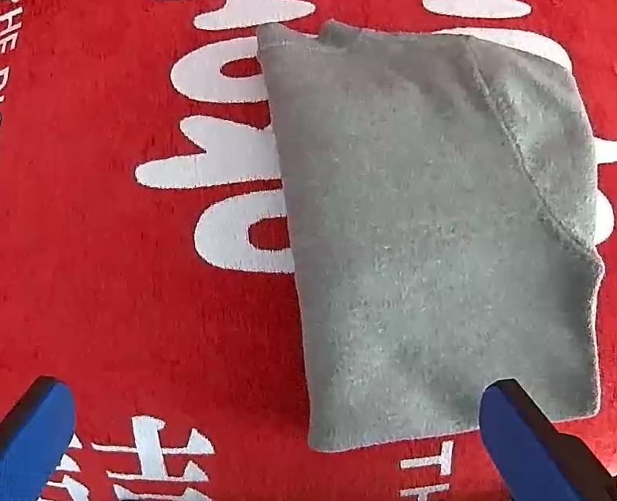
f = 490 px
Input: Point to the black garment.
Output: not found
Input: Of the two, pixel <203, 111> and pixel <340, 300>, which one is farther back?
Output: pixel <203, 111>
Input: Point to the red blanket, then give the depth in cm.
Output: <81, 176>, 32.1 cm
Input: Give a pixel on the grey garment, and its distance along the optical axis in cm.
Output: <429, 224>, 27.8 cm
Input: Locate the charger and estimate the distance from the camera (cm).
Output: charger not found
